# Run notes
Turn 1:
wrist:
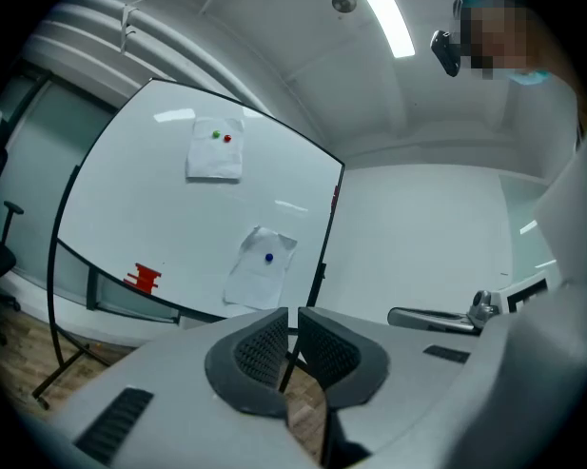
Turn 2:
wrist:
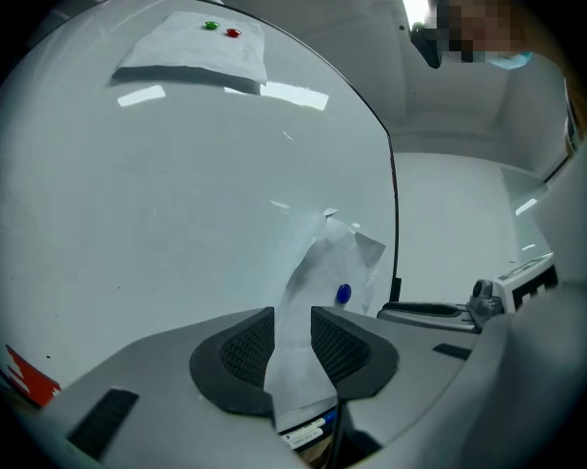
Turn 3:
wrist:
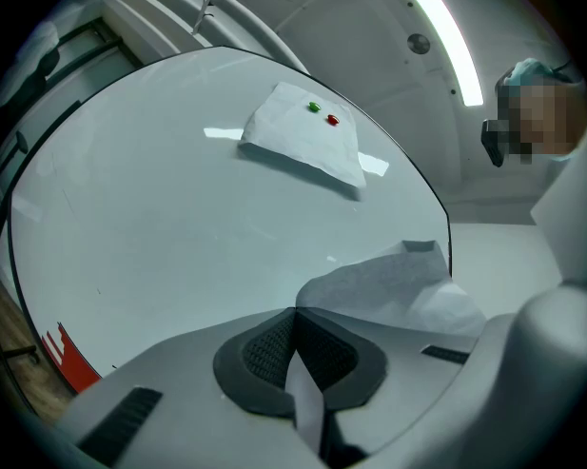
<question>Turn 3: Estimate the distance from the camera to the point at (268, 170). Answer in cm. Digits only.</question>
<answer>17.2</answer>
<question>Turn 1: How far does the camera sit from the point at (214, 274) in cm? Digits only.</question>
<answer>44.2</answer>
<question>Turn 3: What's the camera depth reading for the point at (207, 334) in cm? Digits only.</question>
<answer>11.2</answer>
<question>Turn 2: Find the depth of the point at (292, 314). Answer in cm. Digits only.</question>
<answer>14.5</answer>
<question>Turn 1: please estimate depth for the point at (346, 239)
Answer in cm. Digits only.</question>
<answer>148.4</answer>
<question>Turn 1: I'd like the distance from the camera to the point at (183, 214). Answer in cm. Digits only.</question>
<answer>41.6</answer>
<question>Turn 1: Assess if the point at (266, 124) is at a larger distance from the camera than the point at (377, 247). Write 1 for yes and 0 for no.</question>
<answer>0</answer>
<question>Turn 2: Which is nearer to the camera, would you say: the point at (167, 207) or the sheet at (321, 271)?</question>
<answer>point at (167, 207)</answer>
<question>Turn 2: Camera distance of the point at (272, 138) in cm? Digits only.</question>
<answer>15.2</answer>
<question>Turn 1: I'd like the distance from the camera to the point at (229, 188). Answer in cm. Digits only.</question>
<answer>49.1</answer>
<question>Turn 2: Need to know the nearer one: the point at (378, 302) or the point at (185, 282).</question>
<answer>point at (185, 282)</answer>
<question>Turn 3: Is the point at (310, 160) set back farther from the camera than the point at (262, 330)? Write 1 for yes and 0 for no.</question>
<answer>1</answer>
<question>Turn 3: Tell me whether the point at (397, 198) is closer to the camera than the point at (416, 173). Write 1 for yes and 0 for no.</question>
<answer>1</answer>
